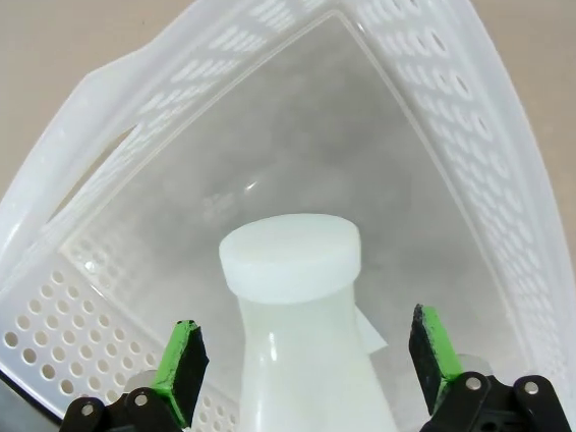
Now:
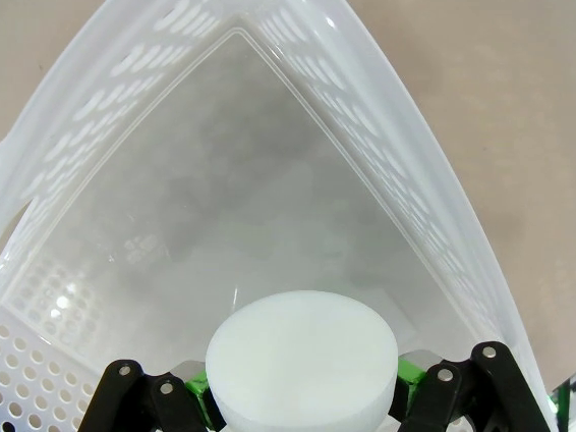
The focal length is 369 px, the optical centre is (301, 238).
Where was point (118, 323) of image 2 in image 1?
[178, 282]
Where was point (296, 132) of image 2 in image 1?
[379, 114]
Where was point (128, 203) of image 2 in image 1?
[210, 162]
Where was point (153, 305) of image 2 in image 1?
[216, 267]
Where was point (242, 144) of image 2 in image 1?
[328, 118]
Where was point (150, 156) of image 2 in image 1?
[239, 119]
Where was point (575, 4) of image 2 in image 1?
out of view
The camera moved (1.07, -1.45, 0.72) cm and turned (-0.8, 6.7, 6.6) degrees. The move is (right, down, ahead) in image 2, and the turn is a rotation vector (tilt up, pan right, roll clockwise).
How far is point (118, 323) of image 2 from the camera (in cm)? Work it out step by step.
Match in image 1: (178, 282)
Lens distortion: too large to triangulate
Estimated depth ≈ 17.0 cm
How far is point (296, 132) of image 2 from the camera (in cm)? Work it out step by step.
Match in image 1: (379, 114)
Lens distortion: too large to triangulate
Estimated depth ≈ 13.6 cm
